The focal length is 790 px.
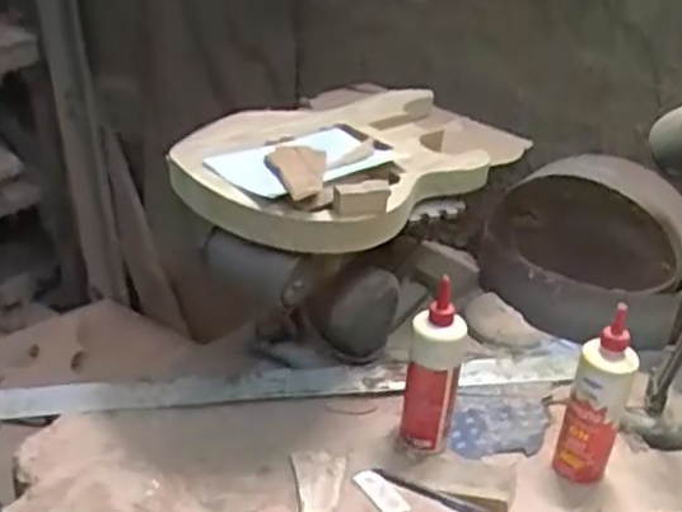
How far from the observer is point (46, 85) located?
145.1 centimetres

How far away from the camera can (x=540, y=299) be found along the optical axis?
1.230 meters

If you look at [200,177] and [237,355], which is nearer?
[200,177]

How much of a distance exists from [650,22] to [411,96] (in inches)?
14.50

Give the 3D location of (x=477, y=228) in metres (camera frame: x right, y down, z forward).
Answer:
(0.267, -0.053, 1.544)

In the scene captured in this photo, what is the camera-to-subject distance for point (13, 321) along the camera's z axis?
1.722 m

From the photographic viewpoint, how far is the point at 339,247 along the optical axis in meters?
0.890

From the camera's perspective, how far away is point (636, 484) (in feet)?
3.251

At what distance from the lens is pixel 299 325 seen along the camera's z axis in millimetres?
1154

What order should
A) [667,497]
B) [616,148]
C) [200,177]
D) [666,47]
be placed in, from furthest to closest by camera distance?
[616,148] → [666,47] → [667,497] → [200,177]

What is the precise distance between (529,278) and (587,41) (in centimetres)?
36.8

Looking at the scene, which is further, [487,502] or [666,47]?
[666,47]

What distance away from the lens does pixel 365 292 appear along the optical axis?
1.129 m

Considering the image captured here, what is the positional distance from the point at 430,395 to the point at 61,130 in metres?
0.950

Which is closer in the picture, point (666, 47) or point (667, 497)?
point (667, 497)

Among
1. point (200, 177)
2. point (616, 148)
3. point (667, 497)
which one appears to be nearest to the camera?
point (200, 177)

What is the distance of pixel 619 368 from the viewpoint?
36.52 inches

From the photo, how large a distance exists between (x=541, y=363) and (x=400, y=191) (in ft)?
1.301

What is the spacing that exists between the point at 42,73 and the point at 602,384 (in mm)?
1100

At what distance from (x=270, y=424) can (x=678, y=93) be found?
2.523 ft

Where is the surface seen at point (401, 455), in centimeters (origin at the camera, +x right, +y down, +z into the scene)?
(7.8, 25.6, 101.9)

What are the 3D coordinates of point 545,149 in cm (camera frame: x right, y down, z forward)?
(34.2, -17.8, 131.9)

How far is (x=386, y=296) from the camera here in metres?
1.129
